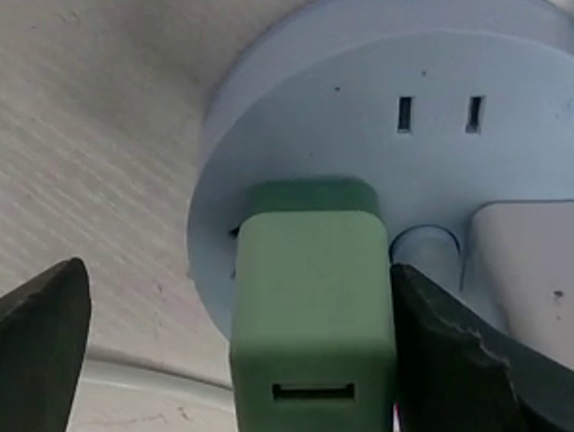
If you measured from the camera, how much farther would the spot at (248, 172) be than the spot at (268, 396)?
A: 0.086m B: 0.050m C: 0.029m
C
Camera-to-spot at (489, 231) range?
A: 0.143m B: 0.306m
A
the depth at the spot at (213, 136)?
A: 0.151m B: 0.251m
A
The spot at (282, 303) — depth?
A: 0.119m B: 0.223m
A
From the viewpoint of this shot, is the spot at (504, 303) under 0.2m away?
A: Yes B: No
A
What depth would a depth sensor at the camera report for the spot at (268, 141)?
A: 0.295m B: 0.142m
B
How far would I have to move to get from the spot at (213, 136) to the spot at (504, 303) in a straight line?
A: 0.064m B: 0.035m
A
